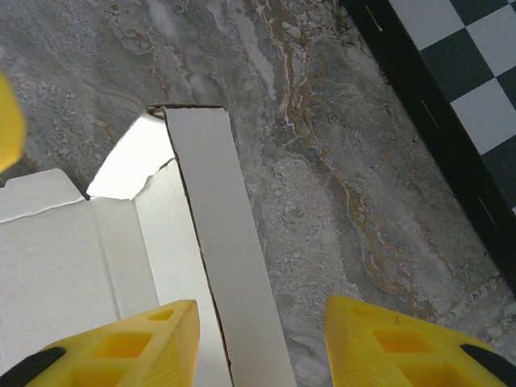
1. Are the gripper fingertips closer than 4 inches to the checkered board at (464, 38)?
No.
2. In this image, how far are the gripper's fingertips from the cardboard at (97, 261) in inches?
Around 6.2 inches.
